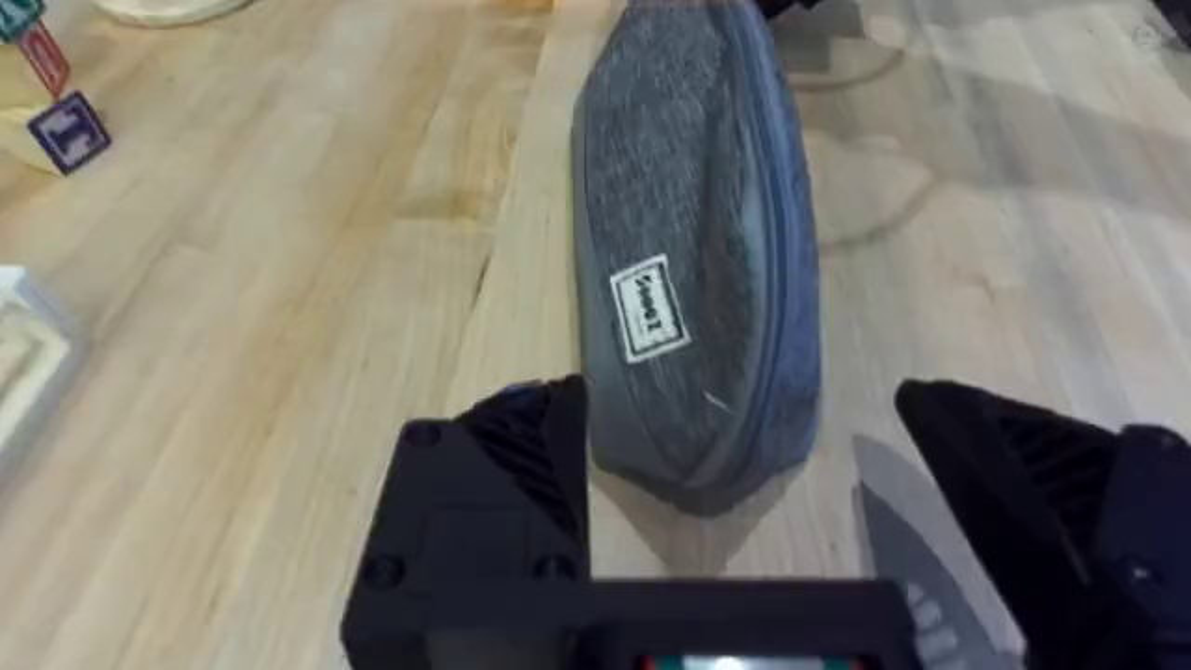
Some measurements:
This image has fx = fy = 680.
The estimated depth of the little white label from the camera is twenty-one centimetres.
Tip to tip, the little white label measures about three centimetres.
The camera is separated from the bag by nineteen centimetres.
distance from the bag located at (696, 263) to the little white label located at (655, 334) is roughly three centimetres
